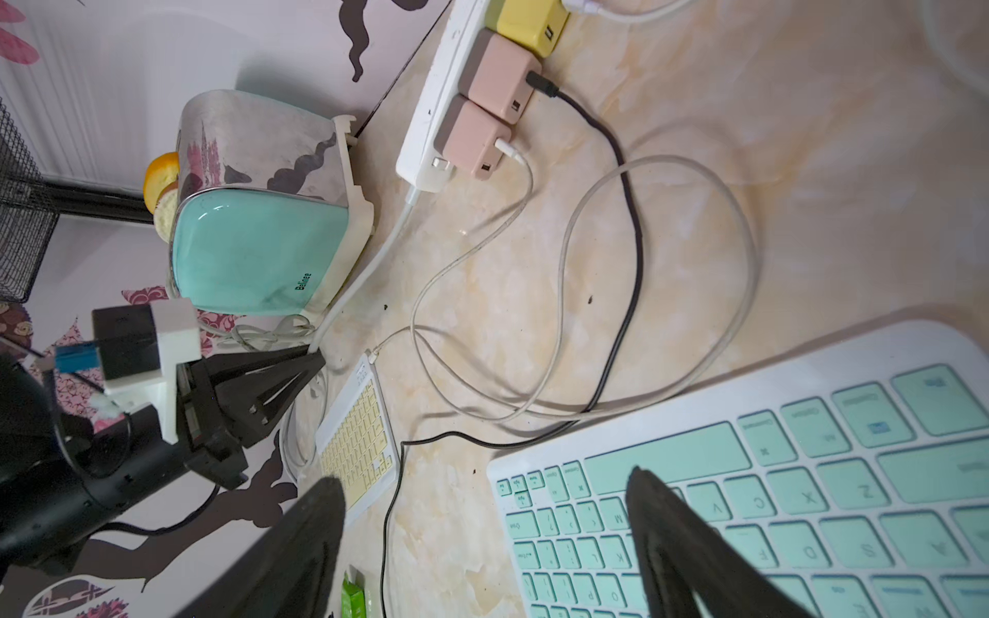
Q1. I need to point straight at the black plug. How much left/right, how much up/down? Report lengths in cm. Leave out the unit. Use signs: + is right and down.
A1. [3.4, -10.8]

